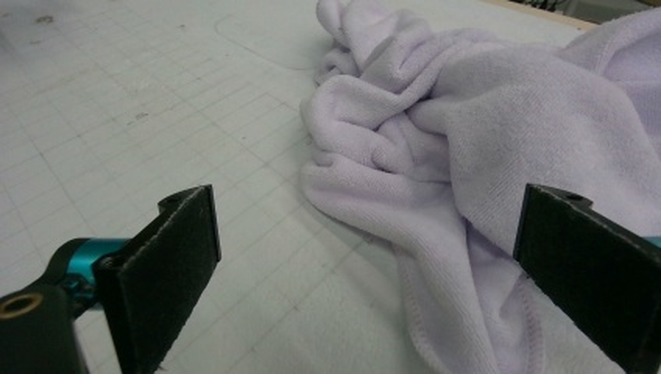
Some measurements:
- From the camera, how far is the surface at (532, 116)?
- 0.134 m from the camera.
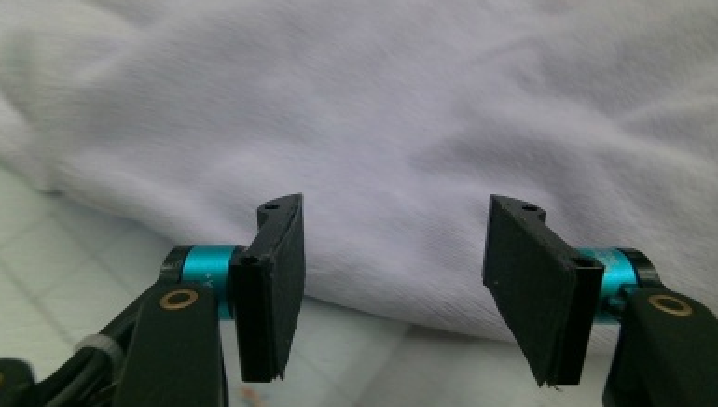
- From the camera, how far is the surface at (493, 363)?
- 0.127 m from the camera.
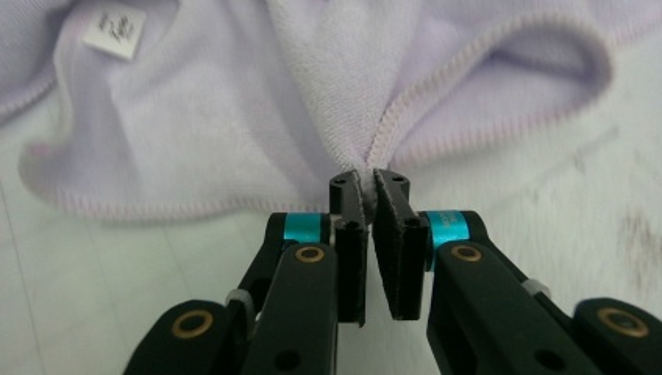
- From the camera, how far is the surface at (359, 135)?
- 0.113 m from the camera.
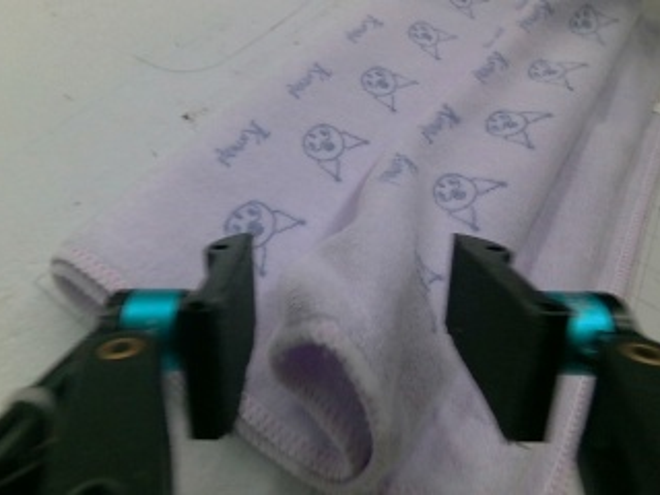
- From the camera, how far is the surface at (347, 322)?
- 0.098 m from the camera.
